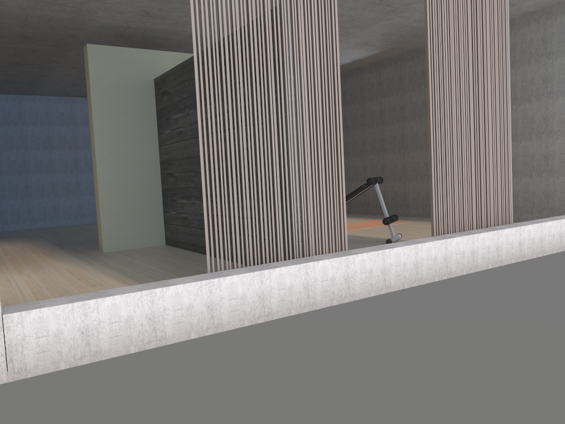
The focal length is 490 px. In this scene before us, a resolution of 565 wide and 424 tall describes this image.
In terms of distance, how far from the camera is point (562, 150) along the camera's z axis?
20.7ft

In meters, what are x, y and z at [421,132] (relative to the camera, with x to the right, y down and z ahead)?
(2.30, -1.32, 8.21)

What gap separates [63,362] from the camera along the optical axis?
2364mm

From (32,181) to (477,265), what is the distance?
9339 mm

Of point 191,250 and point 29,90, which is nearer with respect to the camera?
point 191,250

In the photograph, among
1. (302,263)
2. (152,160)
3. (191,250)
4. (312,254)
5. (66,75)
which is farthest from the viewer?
(66,75)

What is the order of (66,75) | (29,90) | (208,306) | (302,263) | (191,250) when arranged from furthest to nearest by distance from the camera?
(29,90)
(66,75)
(191,250)
(302,263)
(208,306)

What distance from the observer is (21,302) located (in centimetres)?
360

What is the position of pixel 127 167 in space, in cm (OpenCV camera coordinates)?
(-194, -56, 620)

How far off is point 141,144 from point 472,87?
3.98 metres

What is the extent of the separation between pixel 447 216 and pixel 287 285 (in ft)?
5.96

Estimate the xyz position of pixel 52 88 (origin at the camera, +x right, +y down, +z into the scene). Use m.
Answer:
(-4.53, -2.42, 9.71)

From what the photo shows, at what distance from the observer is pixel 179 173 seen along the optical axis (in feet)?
19.2

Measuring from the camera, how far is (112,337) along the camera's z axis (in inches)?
97.9

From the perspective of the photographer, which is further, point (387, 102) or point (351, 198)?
point (387, 102)

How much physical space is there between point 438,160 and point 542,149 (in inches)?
129

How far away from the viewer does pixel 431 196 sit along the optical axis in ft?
13.4

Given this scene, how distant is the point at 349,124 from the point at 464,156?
18.3ft

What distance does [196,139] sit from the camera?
17.6 feet

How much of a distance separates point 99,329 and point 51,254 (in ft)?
13.7

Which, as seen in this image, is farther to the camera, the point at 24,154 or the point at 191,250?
the point at 24,154

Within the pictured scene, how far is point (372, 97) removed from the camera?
9.08 meters

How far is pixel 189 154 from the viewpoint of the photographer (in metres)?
5.56
